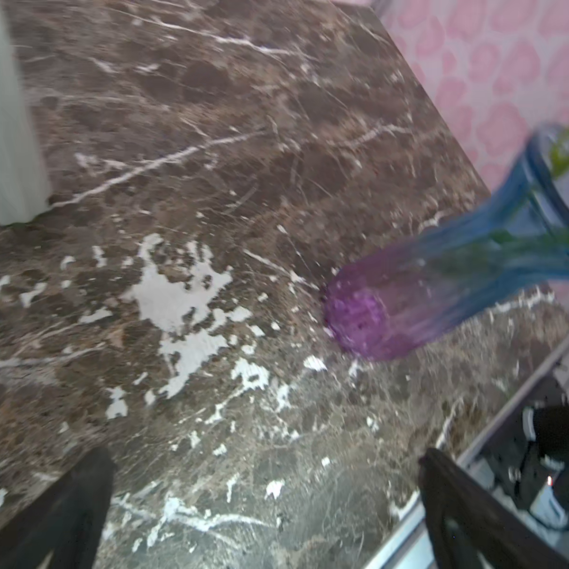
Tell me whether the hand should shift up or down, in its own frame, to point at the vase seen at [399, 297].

Down

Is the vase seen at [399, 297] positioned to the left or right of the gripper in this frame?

Right

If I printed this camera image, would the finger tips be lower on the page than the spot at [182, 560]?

No

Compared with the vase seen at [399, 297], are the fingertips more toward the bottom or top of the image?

Bottom

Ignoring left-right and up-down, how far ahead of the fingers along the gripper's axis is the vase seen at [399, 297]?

17.0 cm

